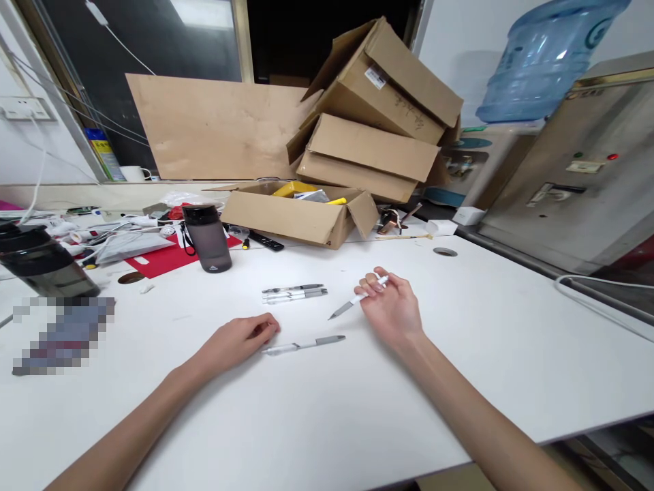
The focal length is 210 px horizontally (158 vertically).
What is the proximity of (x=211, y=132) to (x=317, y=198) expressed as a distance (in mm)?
675

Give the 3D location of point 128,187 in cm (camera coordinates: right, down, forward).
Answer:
(-94.3, -36.1, 90.8)

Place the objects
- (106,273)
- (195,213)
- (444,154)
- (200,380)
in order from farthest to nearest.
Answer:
1. (444,154)
2. (106,273)
3. (195,213)
4. (200,380)

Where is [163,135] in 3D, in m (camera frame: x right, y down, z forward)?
(-0.734, -0.652, 0.868)

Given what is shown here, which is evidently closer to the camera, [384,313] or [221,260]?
[384,313]

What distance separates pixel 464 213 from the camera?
2.923 feet

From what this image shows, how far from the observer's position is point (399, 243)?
76.6 centimetres

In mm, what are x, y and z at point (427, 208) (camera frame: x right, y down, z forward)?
(501, -247, 1133)

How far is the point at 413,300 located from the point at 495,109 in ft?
3.655

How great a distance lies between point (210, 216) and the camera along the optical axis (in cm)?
43.9

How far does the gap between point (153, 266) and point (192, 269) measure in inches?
4.75

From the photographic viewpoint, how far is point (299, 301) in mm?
461

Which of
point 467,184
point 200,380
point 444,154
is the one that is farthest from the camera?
point 444,154

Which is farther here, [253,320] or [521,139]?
[521,139]

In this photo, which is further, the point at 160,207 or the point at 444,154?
the point at 444,154

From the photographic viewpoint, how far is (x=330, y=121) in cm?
72.9

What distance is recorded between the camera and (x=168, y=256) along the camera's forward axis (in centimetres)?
58.8

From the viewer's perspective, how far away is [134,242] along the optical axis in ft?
1.813

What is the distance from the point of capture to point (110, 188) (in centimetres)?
89.8

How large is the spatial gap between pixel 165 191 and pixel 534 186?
4.515 ft

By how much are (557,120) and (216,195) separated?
3.931ft

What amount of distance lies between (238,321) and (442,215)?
99.9 centimetres

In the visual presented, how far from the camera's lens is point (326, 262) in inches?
24.13
